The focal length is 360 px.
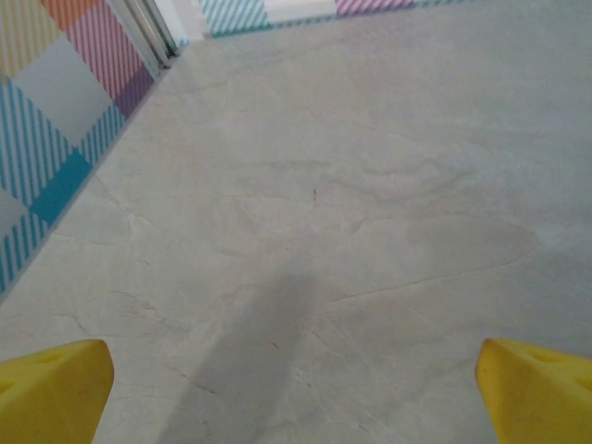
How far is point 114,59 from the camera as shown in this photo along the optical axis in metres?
0.452

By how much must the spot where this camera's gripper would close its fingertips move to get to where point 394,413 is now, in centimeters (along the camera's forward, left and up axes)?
(7.1, -4.6, -5.2)

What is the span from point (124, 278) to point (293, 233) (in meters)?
0.124

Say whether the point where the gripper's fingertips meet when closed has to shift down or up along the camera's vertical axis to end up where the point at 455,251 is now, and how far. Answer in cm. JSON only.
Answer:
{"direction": "up", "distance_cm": 1.9}

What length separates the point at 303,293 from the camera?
212mm

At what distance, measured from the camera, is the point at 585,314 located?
0.553 feet

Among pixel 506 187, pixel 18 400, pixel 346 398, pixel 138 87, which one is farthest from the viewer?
pixel 138 87

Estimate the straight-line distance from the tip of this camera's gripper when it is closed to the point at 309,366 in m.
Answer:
0.102

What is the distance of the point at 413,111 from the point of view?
28.3 cm

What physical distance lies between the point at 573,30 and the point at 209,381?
0.377 metres

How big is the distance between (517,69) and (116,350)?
35.2 centimetres

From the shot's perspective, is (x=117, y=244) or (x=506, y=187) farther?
(x=117, y=244)

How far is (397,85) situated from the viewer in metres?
0.307

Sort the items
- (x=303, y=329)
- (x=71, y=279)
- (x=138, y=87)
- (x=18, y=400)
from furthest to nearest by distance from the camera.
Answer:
(x=138, y=87), (x=71, y=279), (x=303, y=329), (x=18, y=400)

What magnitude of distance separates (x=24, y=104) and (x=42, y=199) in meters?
0.094

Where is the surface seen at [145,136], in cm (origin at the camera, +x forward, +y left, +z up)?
(36.0, 14.4, 8.6)

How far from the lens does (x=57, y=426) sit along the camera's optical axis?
0.241 feet

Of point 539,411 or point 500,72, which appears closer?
point 539,411

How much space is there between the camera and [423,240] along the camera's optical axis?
0.699 ft

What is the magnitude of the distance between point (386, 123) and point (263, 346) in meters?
0.190

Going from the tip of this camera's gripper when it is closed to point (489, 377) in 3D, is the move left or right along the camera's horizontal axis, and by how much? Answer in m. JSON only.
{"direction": "right", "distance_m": 0.048}

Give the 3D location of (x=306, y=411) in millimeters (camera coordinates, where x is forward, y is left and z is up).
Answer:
(174, -8, -91)

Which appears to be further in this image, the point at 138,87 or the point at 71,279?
the point at 138,87

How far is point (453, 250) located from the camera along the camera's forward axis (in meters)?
0.205

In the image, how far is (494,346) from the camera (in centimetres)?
8.6

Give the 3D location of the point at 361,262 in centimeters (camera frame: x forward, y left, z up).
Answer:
(21.5, -4.2, -2.3)

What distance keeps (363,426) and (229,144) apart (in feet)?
0.782
